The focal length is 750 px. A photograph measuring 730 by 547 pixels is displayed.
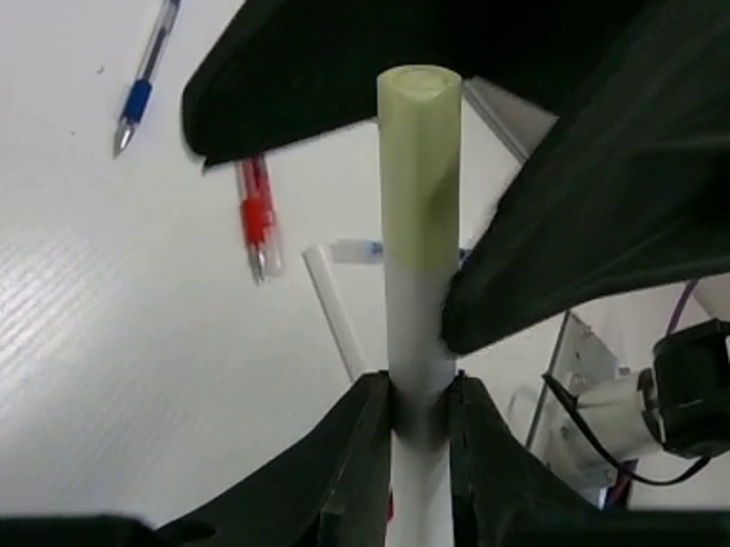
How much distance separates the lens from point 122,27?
0.480 meters

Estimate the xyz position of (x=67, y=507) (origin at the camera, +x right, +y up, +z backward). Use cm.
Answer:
(-13.6, -10.8, -35.5)

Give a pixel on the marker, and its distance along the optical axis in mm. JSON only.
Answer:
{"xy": [422, 168], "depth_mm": 108}

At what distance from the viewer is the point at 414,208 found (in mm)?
112

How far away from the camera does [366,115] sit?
5.83 inches

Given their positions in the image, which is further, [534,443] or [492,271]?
[534,443]

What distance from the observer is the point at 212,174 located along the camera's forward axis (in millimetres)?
480

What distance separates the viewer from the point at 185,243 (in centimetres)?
44.9

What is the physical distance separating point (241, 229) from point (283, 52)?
357 millimetres

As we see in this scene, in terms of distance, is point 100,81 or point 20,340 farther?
point 100,81

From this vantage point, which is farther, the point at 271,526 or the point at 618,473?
the point at 618,473

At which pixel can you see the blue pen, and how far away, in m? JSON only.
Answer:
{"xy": [147, 69], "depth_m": 0.474}

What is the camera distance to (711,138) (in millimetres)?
107

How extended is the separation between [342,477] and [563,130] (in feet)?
0.169

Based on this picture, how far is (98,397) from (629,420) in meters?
0.376

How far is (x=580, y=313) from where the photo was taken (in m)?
0.685

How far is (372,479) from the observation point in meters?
0.112

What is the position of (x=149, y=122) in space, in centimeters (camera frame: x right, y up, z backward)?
(-12.7, 8.9, -46.4)

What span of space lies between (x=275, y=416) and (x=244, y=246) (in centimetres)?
10.7
